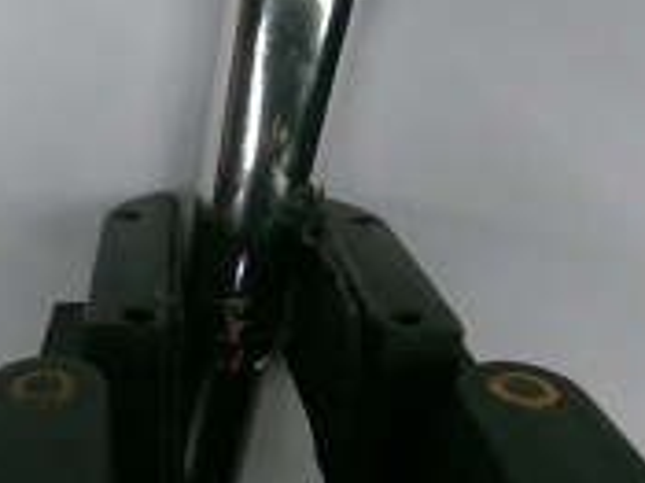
The distance from the camera to pixel (90, 12) comes out to 9.4 cm.
distance from pixel (16, 134) to pixel (562, 35) is roughly 6.9 cm
In this photo, of pixel (621, 182) and pixel (193, 477), the one closer to the camera is pixel (193, 477).
The picture puts pixel (200, 42) at a depth of 9.7 cm.
The camera's distance to pixel (562, 35) is greater than its distance to pixel (234, 97) by 2.4 cm.
Pixel (16, 134) has a depth from the camera of 9.6 cm.
The Euclidean distance from pixel (90, 12) to pixel (193, 477) measures 5.7 cm.
